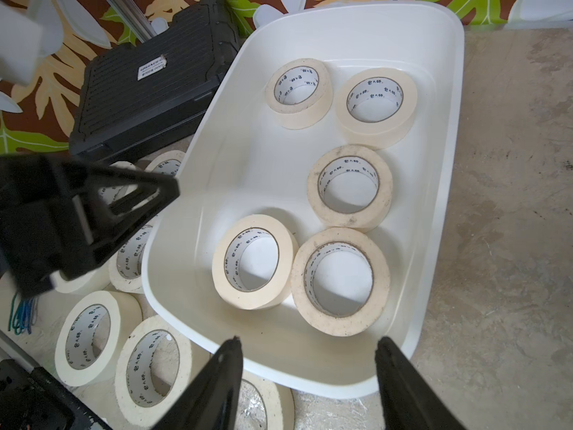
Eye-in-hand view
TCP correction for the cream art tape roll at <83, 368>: 31.6 cm left / 24.6 cm down.
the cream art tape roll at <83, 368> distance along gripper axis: 15.0 cm.
